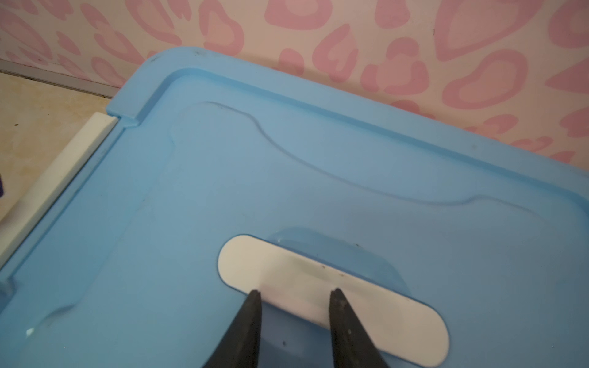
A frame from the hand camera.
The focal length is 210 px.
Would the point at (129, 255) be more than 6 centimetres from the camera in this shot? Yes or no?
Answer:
yes
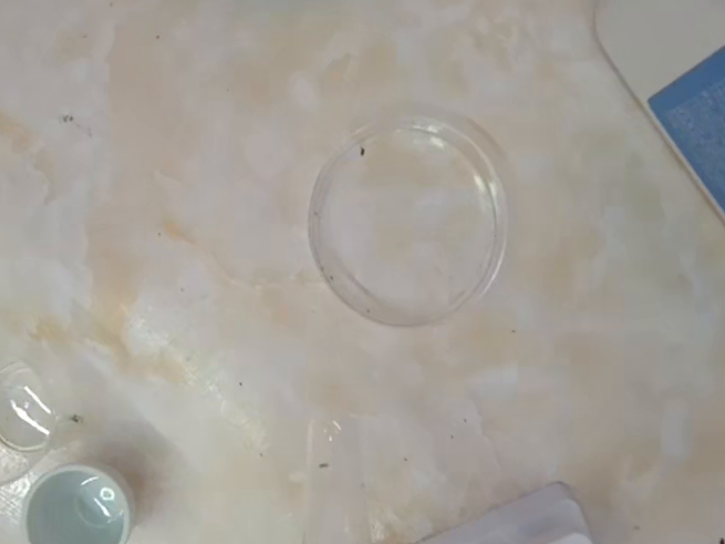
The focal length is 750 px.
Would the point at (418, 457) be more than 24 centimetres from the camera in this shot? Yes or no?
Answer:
yes
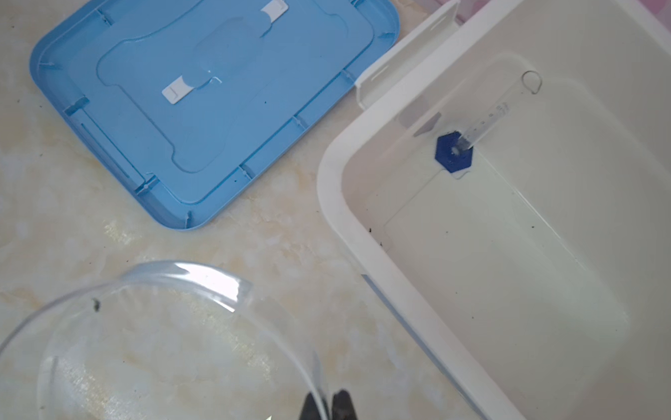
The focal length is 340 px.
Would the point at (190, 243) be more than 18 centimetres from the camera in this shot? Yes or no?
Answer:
yes
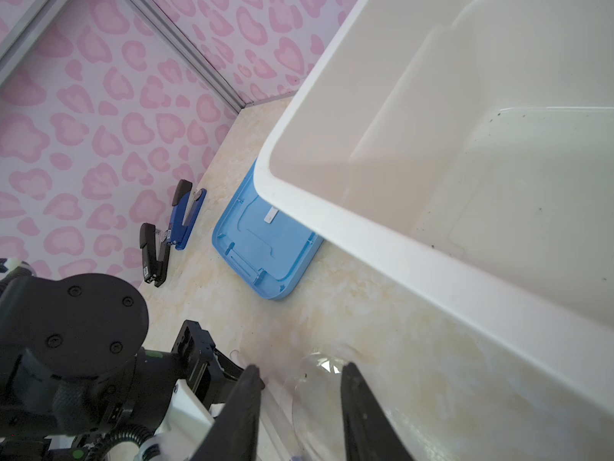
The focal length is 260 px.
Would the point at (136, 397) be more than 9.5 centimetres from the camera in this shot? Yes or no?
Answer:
yes
